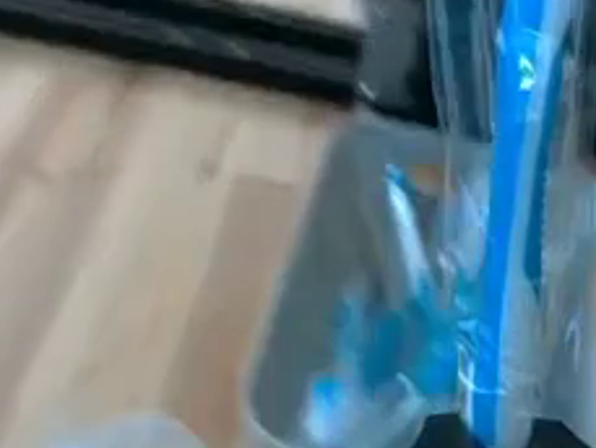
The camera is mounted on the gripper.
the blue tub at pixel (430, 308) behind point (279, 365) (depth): 0.068m.
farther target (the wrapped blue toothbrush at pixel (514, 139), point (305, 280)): Point (305, 280).
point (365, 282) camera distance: 0.391m.
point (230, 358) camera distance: 0.398m.
